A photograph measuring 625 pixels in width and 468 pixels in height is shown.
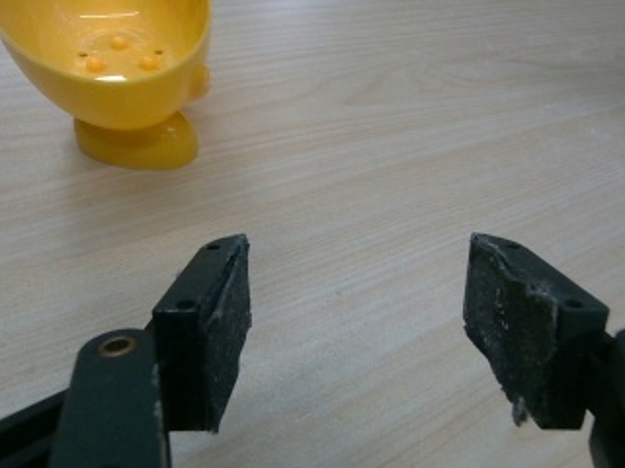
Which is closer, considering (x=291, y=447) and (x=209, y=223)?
(x=291, y=447)

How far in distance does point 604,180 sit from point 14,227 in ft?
0.992

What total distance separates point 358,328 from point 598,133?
247 millimetres

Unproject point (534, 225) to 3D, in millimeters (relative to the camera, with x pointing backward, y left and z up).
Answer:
(-212, -113, 4)

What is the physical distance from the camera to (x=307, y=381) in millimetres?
141

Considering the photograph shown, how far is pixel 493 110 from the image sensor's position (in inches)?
10.97

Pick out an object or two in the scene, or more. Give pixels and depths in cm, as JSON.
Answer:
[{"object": "yellow cup", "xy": [108, 67], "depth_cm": 18.8}]

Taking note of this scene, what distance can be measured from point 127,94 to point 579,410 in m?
0.152

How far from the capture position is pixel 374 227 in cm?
19.0

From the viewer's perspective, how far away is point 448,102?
0.273 metres

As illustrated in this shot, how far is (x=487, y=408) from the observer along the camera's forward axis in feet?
0.478

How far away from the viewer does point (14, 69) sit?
0.213m

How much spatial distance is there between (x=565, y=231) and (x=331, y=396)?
15.5cm

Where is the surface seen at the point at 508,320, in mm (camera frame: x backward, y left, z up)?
(-82, -38, -17)

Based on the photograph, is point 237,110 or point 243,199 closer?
point 243,199

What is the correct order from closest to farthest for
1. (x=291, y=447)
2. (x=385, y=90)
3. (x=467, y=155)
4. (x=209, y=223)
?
(x=291, y=447) < (x=209, y=223) < (x=467, y=155) < (x=385, y=90)

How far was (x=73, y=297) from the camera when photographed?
145 millimetres

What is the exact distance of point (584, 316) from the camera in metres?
0.066
